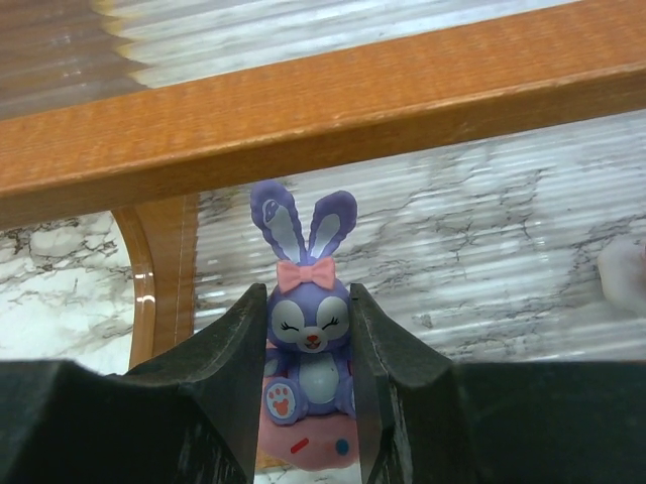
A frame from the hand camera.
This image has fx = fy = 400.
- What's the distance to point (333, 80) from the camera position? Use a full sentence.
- Measured from the camera, point (333, 80) is 0.063 m away.
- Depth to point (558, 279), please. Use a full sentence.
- Relative to the camera, point (558, 279) sits at a depth of 0.203 m.
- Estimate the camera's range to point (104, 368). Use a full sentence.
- From the look of it, point (104, 368) is 0.216 m from the camera.
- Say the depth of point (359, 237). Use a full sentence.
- The camera's distance to point (359, 237) comes out to 0.232 m.
